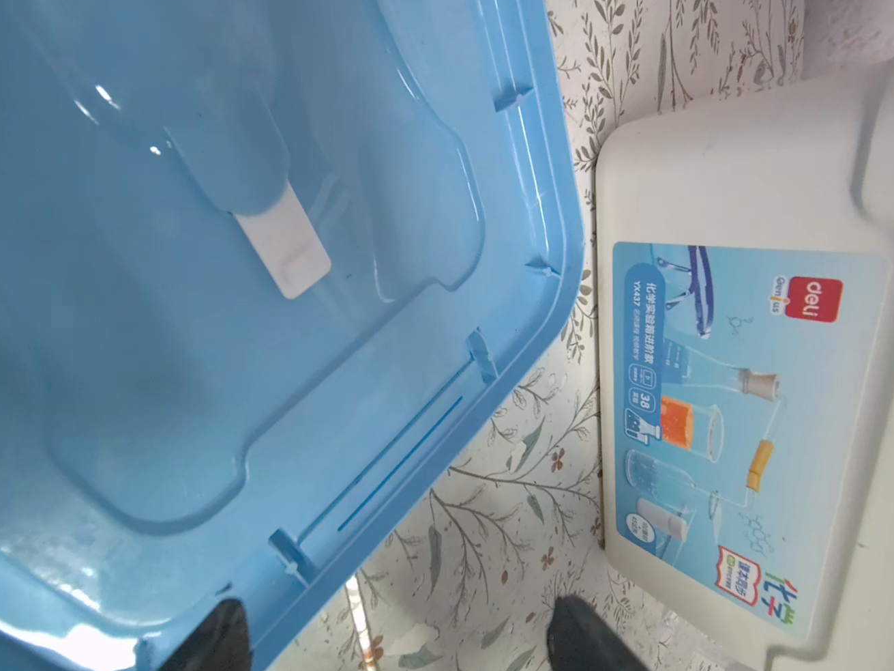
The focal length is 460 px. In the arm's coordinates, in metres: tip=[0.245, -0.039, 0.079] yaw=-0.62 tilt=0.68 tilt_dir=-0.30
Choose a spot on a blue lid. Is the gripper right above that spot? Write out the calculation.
Blue lid: at (187, 236)
Spot straight below the gripper: (267, 481)
Error right in the picture: about -0.016 m
Error up in the picture: about 0.072 m
Picture right, in the arm's axes = (cos(yaw), sin(yaw)) = (cos(-0.62), sin(-0.62)) = (0.814, -0.581)
Picture up, in the arm's axes = (-sin(yaw), cos(yaw)) = (0.581, 0.814)
Move = error right * picture right + error up * picture up = -0.016 * (0.814, -0.581) + 0.072 * (0.581, 0.814) = (0.029, 0.068) m
Target = tip + move = (0.245, -0.039) + (0.029, 0.068) = (0.274, 0.029) m
Length of the move = sqrt(0.029^2 + 0.068^2) = 0.074 m
Lined up (within 0.02 m)? 0.074 >= 0.02, so no
